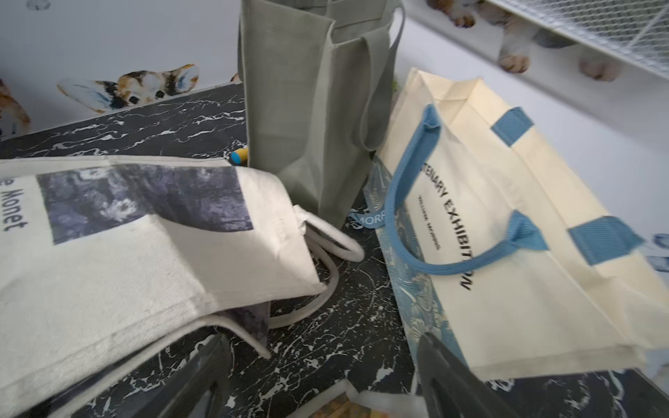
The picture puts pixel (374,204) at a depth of 47.3 centimeters.
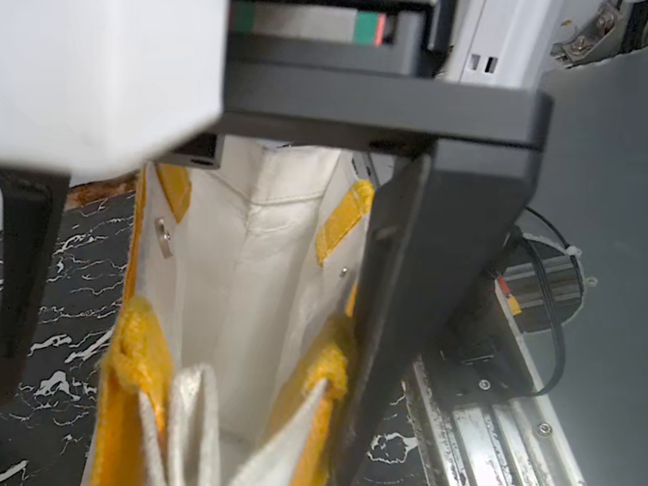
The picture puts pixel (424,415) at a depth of 46.1 centimeters.
